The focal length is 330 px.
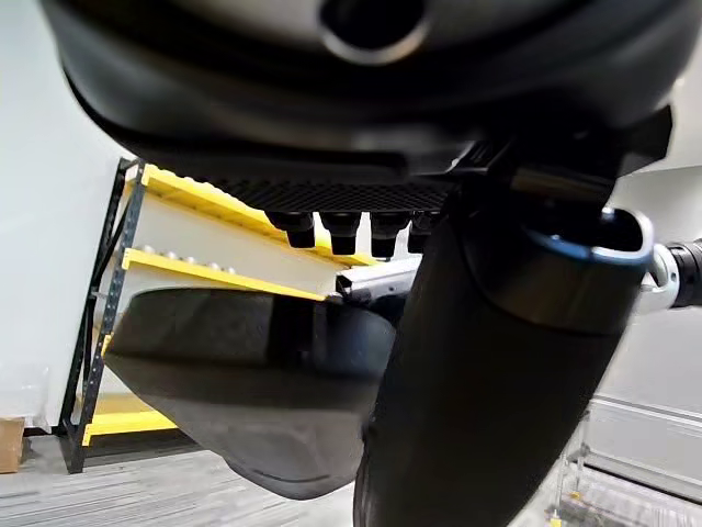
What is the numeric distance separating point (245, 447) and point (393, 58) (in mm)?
201

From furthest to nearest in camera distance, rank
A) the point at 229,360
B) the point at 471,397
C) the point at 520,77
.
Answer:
1. the point at 229,360
2. the point at 471,397
3. the point at 520,77

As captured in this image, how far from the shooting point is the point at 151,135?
61 millimetres

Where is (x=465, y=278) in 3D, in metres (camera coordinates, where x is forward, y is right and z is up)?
(0.067, 0.020, 0.000)

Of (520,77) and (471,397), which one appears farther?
(471,397)

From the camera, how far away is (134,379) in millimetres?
134

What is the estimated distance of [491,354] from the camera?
65mm

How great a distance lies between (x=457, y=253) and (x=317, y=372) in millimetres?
76

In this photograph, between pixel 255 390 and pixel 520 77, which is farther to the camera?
pixel 255 390

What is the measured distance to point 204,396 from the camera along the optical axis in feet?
0.408

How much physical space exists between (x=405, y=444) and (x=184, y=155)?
0.081m

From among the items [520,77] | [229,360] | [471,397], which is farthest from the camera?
[229,360]

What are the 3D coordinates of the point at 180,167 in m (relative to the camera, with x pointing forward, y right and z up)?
(0.068, -0.038, 0.022)

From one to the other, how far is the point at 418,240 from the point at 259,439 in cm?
12.9

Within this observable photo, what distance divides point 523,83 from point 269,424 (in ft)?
0.473

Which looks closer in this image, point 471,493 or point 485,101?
point 485,101

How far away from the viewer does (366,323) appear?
142mm

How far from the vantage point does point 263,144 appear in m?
0.063

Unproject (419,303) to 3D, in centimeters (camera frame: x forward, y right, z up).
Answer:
(8.1, 1.3, -0.6)

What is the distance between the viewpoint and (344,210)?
9.1 cm

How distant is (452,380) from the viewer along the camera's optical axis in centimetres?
7.1

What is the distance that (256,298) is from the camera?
0.128 m

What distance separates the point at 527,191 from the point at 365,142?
31 millimetres
